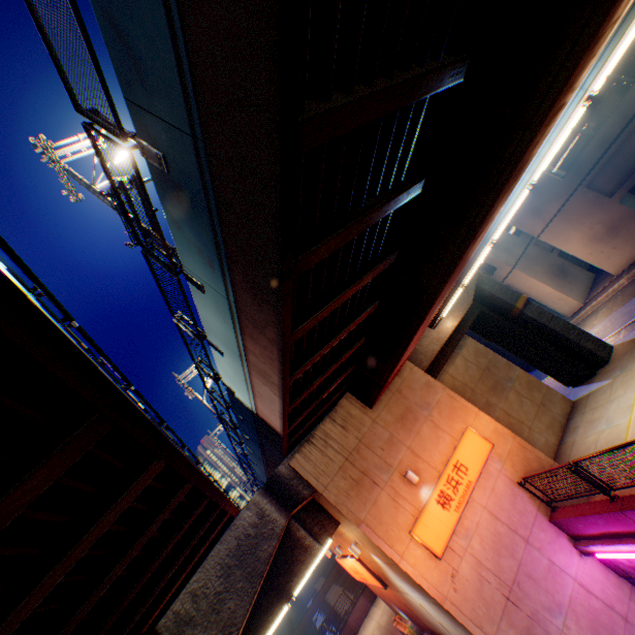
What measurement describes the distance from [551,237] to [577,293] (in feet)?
18.7

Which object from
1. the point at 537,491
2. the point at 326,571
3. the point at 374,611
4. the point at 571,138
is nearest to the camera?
the point at 537,491

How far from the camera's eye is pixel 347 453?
11921 millimetres

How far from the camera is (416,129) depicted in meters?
5.07

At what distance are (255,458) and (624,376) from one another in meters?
17.5

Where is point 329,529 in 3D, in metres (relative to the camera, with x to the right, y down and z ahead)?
(0.44, 7.72, 12.06)

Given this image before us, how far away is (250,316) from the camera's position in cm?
575

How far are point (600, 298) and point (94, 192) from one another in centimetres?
3023

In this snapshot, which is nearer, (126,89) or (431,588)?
(126,89)

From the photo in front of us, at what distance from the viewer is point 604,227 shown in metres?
22.5

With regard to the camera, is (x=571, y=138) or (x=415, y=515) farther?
(x=571, y=138)

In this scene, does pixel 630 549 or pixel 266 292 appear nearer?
pixel 266 292

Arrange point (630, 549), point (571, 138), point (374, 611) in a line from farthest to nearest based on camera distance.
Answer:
point (374, 611)
point (571, 138)
point (630, 549)

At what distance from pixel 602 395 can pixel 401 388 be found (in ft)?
31.3

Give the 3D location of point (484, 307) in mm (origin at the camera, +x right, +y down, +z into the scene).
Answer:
(9527, -593, 18914)

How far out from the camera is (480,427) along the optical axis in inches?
508

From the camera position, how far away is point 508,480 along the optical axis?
1185 cm

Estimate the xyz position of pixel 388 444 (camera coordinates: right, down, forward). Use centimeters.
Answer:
(262, 469, 1223)

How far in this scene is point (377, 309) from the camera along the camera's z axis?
8939 millimetres

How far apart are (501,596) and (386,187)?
40.0ft

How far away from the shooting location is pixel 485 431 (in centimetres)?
1285

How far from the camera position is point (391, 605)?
1797cm

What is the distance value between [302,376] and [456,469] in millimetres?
7376
